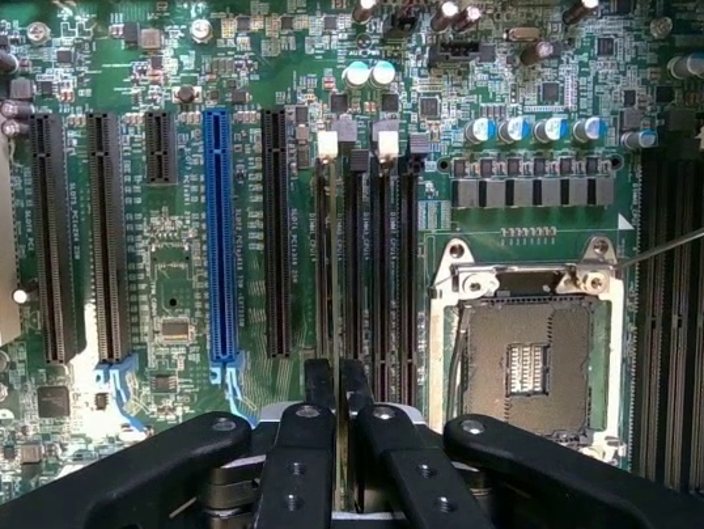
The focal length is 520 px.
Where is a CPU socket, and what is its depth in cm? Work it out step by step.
Pixel: (526, 352)
Edge pixels: (429, 346), (620, 348)
Apparent size = √((620 − 429)² + (348 − 346)²) = 191 px
Real size ≈ 7.7 cm
Depth = focal length × real size / apparent size = 520 × 7.7 / 191 = 21.0 cm
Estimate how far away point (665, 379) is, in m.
0.203
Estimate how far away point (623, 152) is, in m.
0.195
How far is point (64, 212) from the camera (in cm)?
18.8
